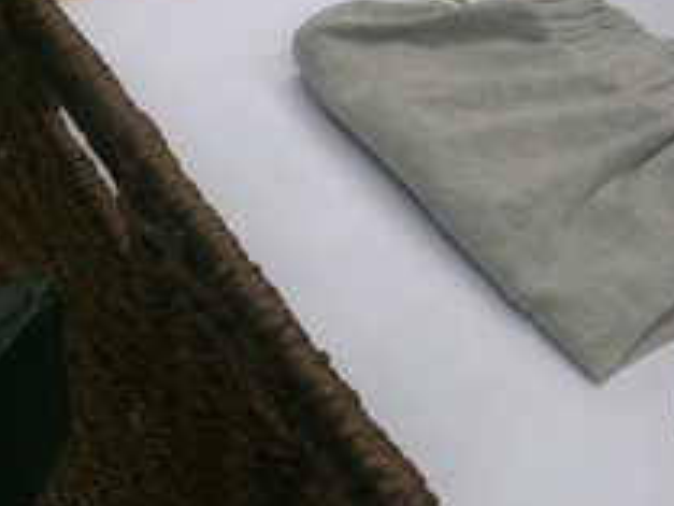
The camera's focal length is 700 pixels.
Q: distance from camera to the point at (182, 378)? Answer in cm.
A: roughly 17 centimeters
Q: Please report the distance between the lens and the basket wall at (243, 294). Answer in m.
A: roughly 0.12 meters
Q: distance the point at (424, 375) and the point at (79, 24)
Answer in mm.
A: roughly 294 millimeters
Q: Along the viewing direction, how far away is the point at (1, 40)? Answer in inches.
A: roughly 9 inches
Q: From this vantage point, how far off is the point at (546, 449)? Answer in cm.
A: roughly 23 centimeters
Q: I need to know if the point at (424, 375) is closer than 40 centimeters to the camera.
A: yes
